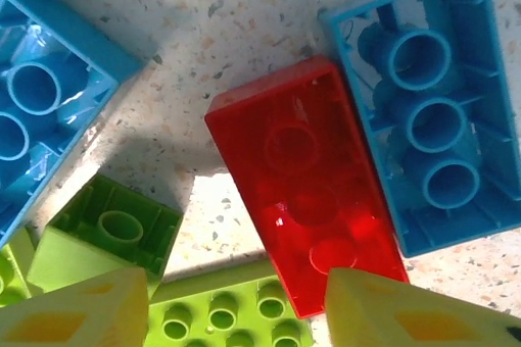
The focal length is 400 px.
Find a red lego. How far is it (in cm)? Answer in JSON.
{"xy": [305, 186], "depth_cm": 9.9}
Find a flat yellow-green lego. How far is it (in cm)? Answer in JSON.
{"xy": [227, 331], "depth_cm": 13.5}
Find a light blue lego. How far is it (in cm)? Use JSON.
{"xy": [433, 108], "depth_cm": 9.8}
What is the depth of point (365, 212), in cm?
10.1
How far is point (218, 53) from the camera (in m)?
0.111
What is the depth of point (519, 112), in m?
0.111
